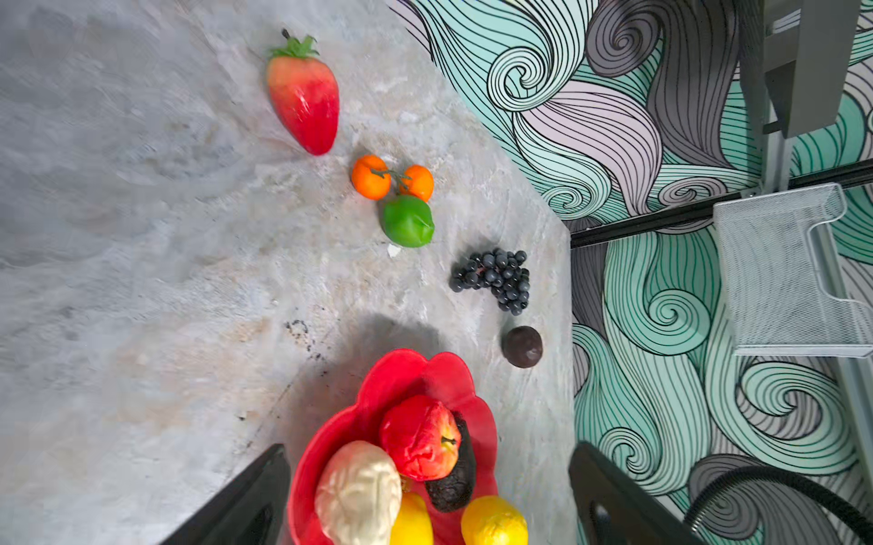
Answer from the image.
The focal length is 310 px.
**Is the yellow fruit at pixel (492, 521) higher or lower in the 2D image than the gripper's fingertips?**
Lower

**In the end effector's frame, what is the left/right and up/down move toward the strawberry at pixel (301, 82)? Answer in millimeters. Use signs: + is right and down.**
[-103, -111]

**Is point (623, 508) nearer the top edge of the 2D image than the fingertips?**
No

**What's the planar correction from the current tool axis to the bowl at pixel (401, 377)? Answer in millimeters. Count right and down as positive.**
[-25, 127]

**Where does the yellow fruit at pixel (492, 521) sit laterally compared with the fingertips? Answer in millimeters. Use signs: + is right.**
55

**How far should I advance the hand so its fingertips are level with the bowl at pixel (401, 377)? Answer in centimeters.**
16.8

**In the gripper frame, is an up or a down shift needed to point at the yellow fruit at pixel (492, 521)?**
down

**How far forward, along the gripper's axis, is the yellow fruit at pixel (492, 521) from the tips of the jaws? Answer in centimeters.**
8.5

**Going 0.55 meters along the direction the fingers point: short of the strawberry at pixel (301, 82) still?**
No

